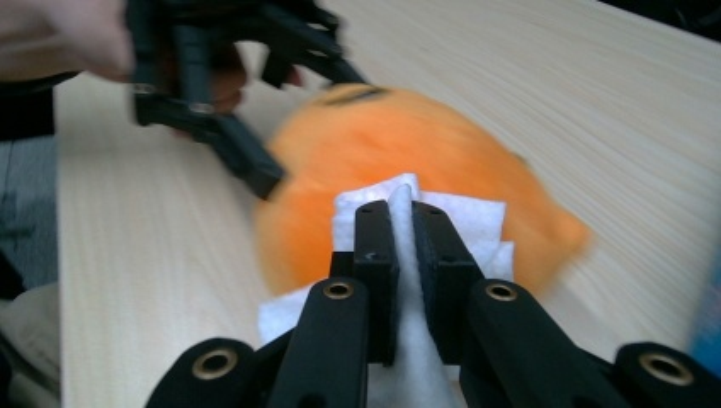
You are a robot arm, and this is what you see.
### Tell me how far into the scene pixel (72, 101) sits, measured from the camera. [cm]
about 34 centimetres

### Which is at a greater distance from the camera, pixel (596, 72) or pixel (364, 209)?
pixel (596, 72)

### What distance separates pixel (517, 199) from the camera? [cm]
about 12 centimetres

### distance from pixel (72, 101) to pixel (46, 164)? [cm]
about 128 centimetres

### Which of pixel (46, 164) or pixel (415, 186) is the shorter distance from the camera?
pixel (415, 186)

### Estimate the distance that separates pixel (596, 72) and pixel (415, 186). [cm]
about 33 centimetres

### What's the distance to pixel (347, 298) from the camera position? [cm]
about 7 centimetres

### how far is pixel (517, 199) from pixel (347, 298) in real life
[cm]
about 8 centimetres

